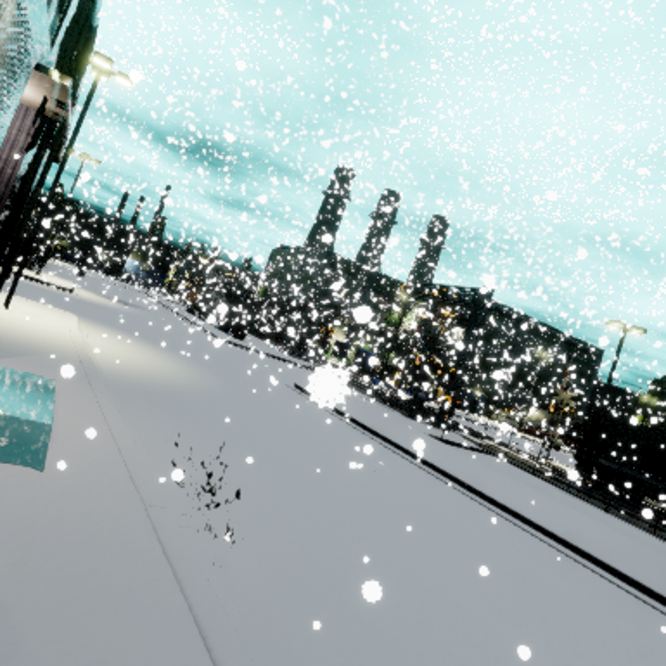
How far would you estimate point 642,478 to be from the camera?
28513 millimetres

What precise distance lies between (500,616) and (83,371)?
1091 cm

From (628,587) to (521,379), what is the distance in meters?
67.3

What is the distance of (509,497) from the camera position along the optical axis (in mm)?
18419

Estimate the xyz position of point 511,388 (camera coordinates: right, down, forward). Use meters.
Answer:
(24.38, 7.32, 77.13)

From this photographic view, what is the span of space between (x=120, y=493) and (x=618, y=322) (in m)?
33.9

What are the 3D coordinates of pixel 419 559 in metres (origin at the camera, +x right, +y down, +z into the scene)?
(1.52, 3.95, 10.14)

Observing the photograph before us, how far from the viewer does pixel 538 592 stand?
10.8m

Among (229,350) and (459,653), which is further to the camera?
(229,350)

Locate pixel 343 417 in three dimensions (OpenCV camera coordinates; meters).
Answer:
(0.44, 3.64, 24.69)

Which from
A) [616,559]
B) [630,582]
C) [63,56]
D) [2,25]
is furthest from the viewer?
[616,559]

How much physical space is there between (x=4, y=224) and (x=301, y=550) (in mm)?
8718

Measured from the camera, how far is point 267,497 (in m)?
10.5

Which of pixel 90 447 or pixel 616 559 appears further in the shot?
pixel 616 559

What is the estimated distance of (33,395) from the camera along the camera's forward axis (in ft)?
31.8

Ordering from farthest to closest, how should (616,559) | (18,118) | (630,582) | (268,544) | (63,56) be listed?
(616,559) > (630,582) > (18,118) > (63,56) > (268,544)

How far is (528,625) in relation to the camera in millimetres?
8976

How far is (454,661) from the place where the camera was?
697 cm

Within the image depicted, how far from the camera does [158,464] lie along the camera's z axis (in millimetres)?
10069

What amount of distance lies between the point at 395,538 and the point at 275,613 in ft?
15.4

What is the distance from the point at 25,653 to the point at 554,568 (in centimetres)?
1165

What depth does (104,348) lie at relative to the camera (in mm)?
20576

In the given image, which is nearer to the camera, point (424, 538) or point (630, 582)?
point (424, 538)
